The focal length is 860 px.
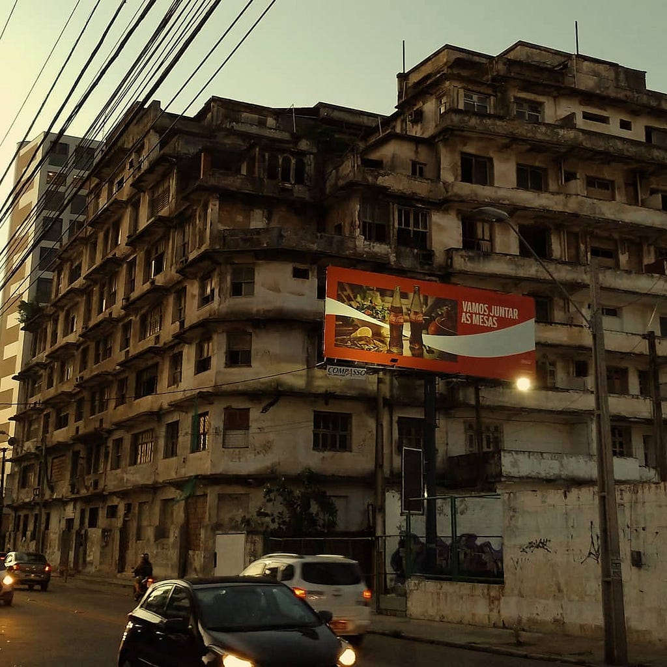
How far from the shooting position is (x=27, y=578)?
3431 centimetres

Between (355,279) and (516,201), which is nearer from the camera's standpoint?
(355,279)

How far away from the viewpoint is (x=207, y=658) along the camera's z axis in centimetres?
856

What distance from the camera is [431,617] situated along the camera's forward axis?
22984 millimetres

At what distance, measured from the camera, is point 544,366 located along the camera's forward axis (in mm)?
43625

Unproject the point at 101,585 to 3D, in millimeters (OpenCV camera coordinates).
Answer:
(-11721, 12743, 43625)

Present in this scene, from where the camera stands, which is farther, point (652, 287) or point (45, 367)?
point (45, 367)

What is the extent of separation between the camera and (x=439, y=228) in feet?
139

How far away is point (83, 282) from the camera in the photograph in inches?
2318

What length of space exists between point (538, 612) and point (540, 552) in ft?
4.41

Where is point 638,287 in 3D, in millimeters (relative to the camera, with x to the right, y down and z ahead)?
(15888, -2396, 44969)

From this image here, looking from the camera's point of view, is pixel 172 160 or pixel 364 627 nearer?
pixel 364 627

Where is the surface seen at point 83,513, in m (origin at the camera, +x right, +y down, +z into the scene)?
(-15.36, 11.08, 53.00)

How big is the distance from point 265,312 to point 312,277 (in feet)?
9.55

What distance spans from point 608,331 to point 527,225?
6902 millimetres

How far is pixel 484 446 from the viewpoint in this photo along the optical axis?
137 feet

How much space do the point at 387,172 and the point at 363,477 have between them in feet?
47.7

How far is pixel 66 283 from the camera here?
211 ft

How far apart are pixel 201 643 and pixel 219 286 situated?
3137cm

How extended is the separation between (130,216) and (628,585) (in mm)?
41106

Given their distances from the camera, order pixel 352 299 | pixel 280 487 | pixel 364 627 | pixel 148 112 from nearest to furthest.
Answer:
pixel 364 627 < pixel 352 299 < pixel 280 487 < pixel 148 112

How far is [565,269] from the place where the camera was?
143ft

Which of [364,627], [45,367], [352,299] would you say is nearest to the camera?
[364,627]
